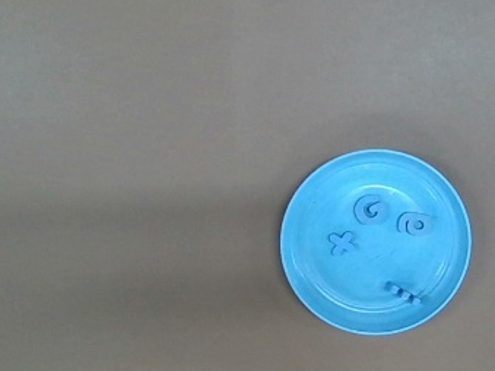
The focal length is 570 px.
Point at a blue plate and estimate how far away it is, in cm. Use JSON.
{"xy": [375, 235], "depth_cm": 60.5}
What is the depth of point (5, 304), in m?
0.632
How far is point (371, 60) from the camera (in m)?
0.577
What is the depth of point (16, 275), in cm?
62.6
